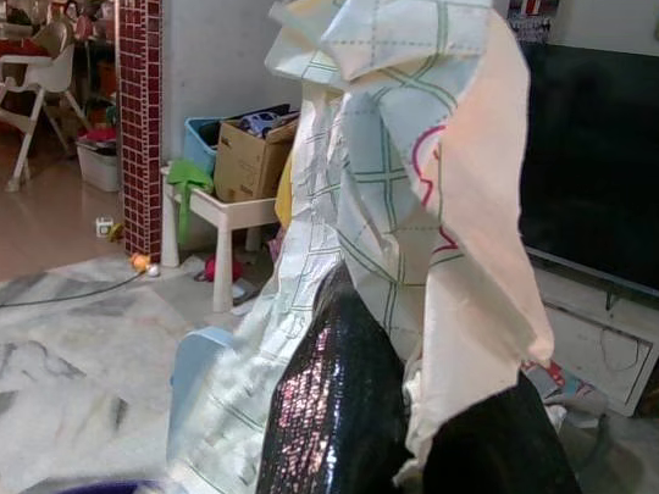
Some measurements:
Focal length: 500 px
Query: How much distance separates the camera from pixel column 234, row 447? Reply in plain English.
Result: In camera coordinates, pixel column 234, row 447 has a depth of 10 centimeters.
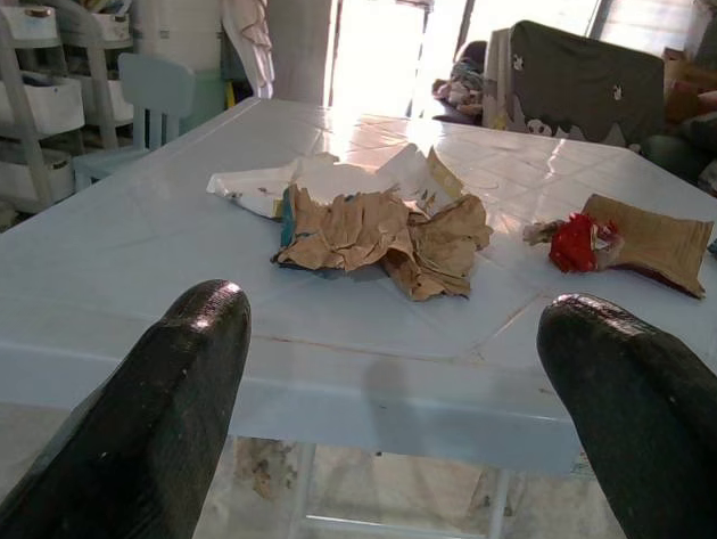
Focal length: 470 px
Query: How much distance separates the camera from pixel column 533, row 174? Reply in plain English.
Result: In camera coordinates, pixel column 533, row 174 has a depth of 65 centimeters.
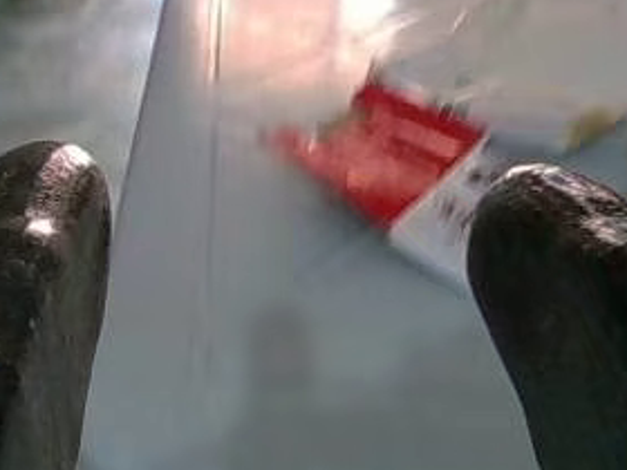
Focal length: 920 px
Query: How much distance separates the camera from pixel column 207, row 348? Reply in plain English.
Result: In camera coordinates, pixel column 207, row 348 has a depth of 26 centimeters.
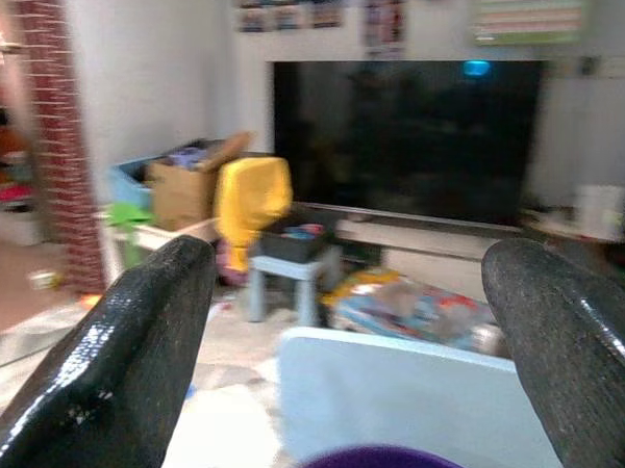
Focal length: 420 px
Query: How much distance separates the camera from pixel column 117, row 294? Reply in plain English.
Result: In camera coordinates, pixel column 117, row 294 has a depth of 7 centimeters.
